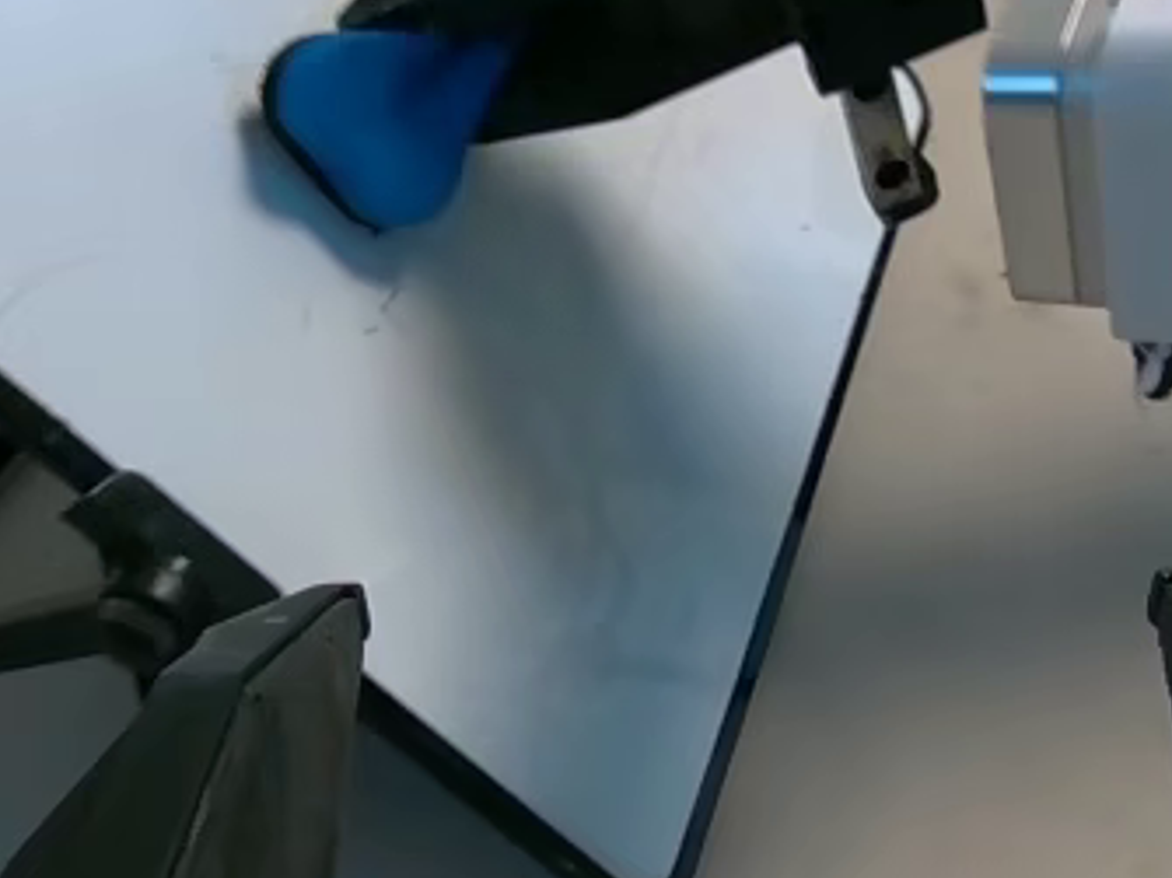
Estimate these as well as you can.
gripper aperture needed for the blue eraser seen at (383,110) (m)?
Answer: 0.019 meters
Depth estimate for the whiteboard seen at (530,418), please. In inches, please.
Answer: 5.5 inches
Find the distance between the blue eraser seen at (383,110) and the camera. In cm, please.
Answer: 12.3 centimeters
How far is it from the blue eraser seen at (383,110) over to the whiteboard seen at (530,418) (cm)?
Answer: 3.3 centimeters
